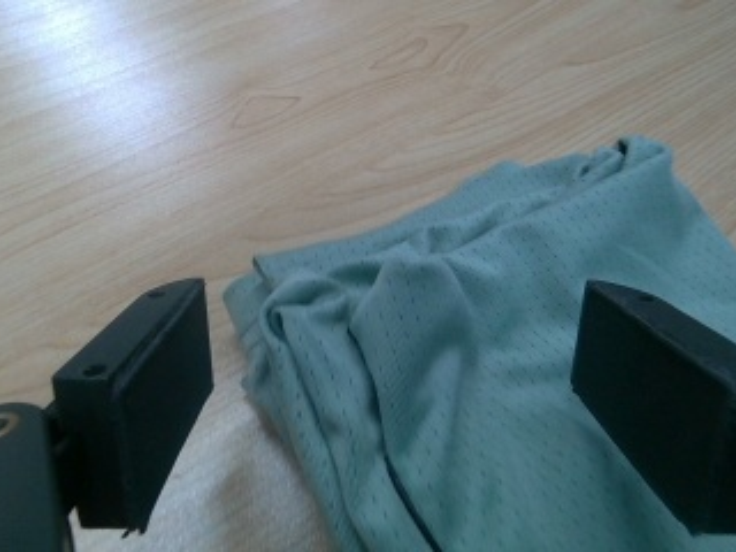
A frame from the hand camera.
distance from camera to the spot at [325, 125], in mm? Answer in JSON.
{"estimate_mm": 198}
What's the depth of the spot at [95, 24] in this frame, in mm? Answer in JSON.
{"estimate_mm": 227}
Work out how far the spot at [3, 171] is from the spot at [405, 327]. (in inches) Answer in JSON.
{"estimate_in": 6.6}
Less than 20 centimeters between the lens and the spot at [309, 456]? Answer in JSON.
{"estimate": true}
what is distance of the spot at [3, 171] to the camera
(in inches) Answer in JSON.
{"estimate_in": 6.8}
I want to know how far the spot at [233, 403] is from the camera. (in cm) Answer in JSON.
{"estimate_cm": 13.3}
